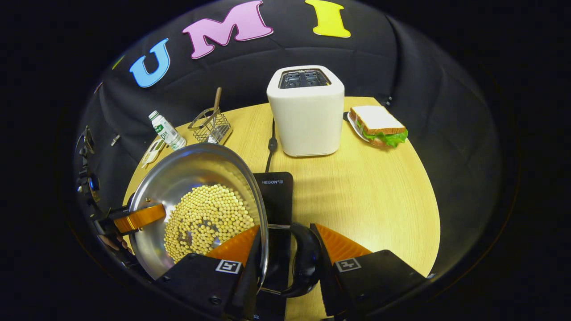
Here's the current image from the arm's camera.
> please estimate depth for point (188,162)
18.8 centimetres
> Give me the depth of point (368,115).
27.6 centimetres
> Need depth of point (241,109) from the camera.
52.4 centimetres
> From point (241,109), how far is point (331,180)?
47.9 centimetres
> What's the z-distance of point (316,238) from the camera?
10.2 centimetres
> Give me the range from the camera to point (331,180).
25.4 centimetres
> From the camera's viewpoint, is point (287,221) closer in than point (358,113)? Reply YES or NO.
YES
